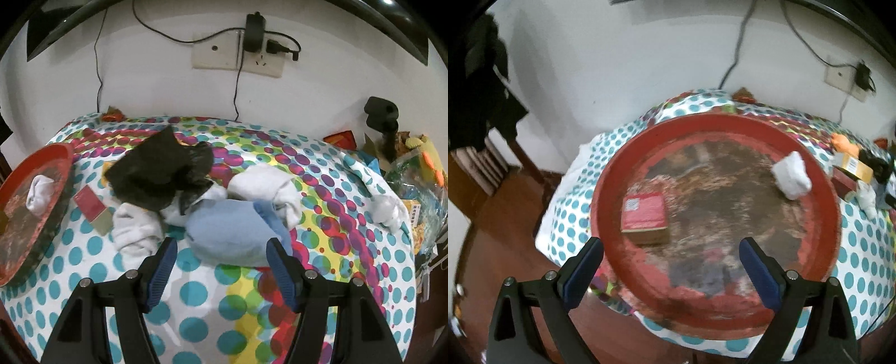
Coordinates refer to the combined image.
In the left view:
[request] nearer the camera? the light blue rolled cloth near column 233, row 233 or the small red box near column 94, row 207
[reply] the light blue rolled cloth
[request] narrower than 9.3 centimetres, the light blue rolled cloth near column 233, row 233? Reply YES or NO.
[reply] YES
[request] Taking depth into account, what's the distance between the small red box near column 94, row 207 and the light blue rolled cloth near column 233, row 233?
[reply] roughly 15.1 centimetres
